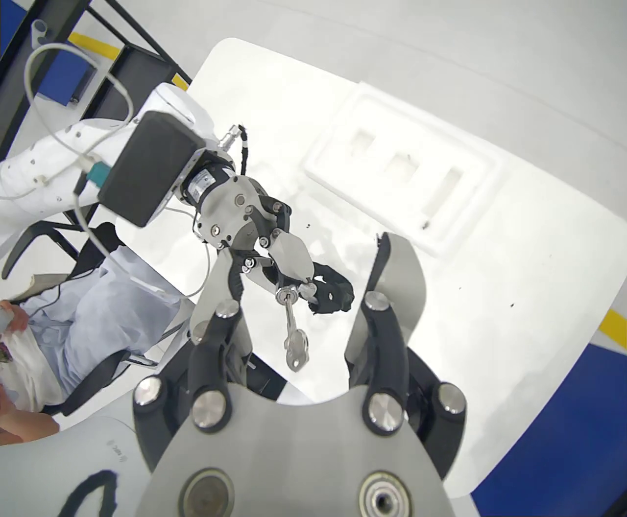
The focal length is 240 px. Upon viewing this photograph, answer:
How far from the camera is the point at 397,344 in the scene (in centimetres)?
7.4

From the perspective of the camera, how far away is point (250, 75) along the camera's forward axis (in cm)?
54.1

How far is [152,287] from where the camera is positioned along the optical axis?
22.93 inches

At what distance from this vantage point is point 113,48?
4.760ft

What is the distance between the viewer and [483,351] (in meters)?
0.402

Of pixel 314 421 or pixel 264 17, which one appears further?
pixel 264 17

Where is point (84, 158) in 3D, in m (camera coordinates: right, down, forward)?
(-0.223, -0.094, 0.225)

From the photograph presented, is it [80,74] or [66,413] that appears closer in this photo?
[66,413]

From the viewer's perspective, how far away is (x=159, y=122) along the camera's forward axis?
12.5 cm

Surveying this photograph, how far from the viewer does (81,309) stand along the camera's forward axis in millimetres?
600

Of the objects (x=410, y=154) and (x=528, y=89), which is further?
(x=528, y=89)

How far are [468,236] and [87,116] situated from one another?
1.445 meters

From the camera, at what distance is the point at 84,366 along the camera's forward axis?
0.611 metres

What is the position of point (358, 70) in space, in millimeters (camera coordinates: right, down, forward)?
(258, -880, 1093)

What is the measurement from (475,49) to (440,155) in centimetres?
108.4

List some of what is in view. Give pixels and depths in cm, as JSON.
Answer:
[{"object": "table", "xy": [514, 253], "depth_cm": 40.0}, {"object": "keyhole", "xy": [286, 294], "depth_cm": 19.3}, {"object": "foam tray", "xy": [402, 167], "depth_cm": 42.6}]

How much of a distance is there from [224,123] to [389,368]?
62.9 centimetres

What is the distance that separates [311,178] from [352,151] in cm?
9.7
